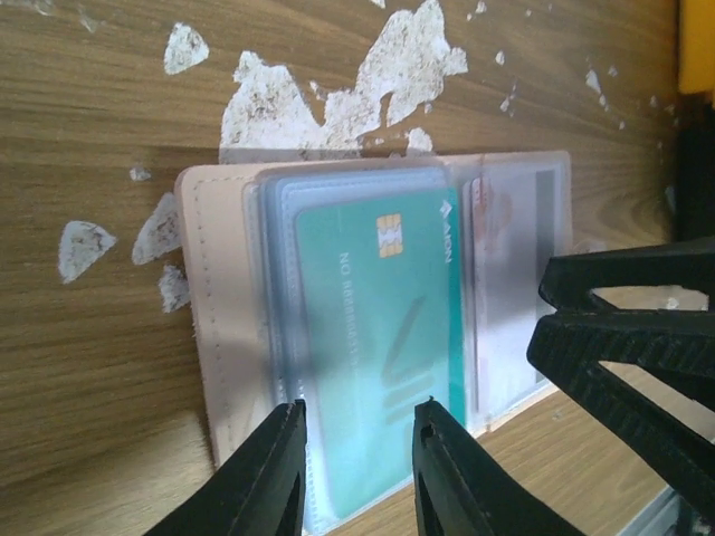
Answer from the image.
What's the overall length of the teal card? In centimeters, please. Round it. Write numbers in words.
eight centimetres
